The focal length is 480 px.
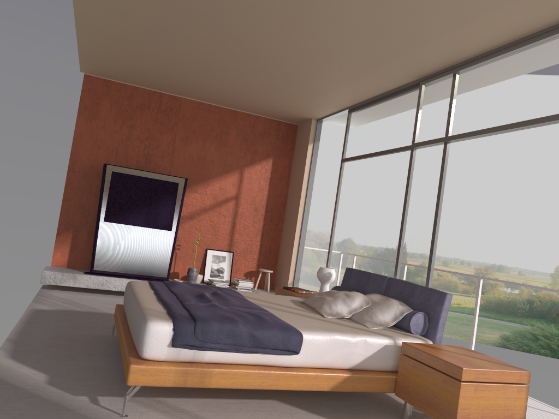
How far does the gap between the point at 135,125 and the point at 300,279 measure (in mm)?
18603

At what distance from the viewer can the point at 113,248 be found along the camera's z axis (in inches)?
271

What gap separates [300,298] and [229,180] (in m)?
3.29

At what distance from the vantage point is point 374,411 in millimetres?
3624

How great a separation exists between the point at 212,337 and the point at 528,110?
76.9 feet

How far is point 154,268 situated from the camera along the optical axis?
23.2 feet

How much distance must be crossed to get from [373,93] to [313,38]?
1634mm

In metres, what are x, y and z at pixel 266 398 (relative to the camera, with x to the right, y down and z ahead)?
(-0.09, 1.39, 3.56)

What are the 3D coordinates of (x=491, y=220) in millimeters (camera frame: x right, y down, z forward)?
(9854, 520, 22493)

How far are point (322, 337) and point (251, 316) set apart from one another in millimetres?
522

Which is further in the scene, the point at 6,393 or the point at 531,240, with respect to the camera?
the point at 531,240

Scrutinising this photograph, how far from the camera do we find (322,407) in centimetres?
354

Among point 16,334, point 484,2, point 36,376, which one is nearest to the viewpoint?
point 36,376

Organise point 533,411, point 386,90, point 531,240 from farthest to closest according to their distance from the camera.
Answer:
point 531,240, point 386,90, point 533,411

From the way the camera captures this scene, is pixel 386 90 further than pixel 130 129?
No

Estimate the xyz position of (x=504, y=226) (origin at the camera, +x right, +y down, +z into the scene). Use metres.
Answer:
(10.35, 0.77, 22.31)

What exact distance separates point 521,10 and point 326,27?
162cm

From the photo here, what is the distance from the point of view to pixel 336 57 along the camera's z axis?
5149 mm

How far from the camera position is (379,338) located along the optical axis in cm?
358

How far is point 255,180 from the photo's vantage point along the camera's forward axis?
26.7 ft

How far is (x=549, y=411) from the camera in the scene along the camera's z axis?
13.3ft

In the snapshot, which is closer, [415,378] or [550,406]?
[415,378]

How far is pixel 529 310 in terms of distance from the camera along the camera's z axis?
21.6 meters
